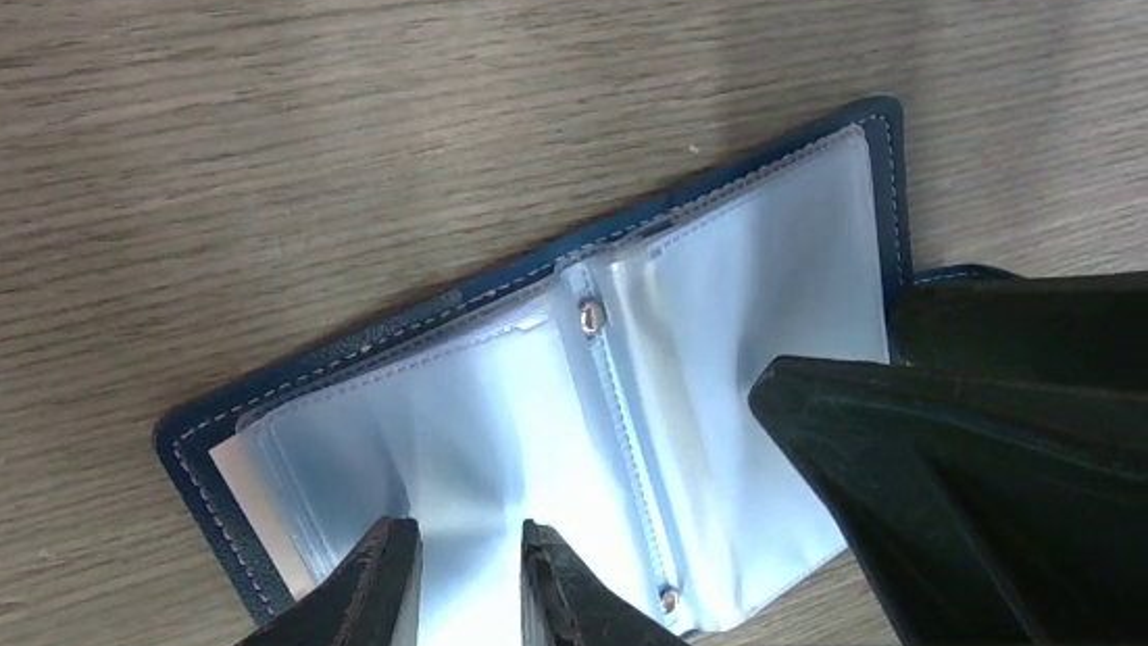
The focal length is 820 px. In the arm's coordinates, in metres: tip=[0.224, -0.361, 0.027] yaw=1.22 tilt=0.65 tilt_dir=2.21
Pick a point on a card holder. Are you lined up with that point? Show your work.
Card holder: pixel (567, 392)
Where the gripper would land, going straight down: (448, 522)
Offset right in the image ≈ 0.024 m
Offset up in the image ≈ 0.023 m
Image right, in the arm's axes = (cos(yaw), sin(yaw)) = (cos(1.22), sin(1.22)) = (0.344, 0.939)
Image up, in the arm's axes = (-sin(yaw), cos(yaw)) = (-0.939, 0.344)
Move = offset right × image right + offset up × image up = 0.024 × (0.344, 0.939) + 0.023 × (-0.939, 0.344) = (-0.013, 0.030) m
Goal = tip + move = (0.224, -0.361) + (-0.013, 0.030) = (0.211, -0.331) m
Distance to move = √((-0.013)² + 0.030²) = 0.033 m
Lined up (within 0.02 m)? 0.033 ≥ 0.02, so no
